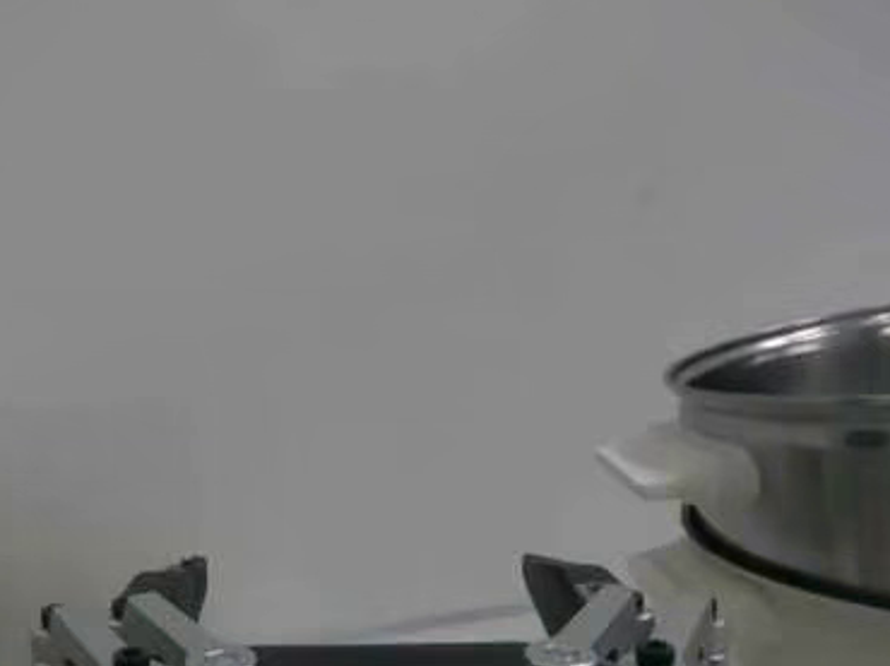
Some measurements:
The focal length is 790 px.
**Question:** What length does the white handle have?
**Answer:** I make the white handle about 70 mm.

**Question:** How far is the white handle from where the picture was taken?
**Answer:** 320 mm, roughly.

